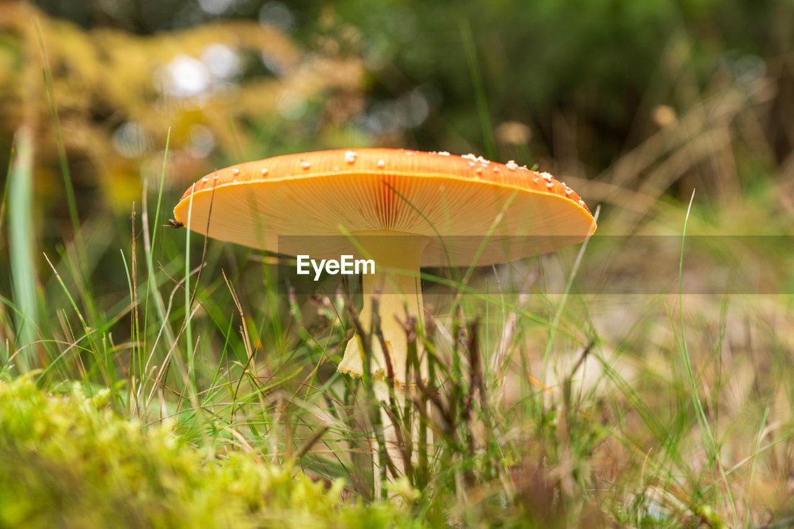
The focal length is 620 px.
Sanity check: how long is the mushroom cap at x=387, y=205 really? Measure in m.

0.136

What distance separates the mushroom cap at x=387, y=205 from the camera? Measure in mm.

213

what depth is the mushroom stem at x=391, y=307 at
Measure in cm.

24.0

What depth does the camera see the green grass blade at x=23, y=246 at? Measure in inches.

10.0

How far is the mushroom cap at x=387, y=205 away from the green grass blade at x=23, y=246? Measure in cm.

15.4

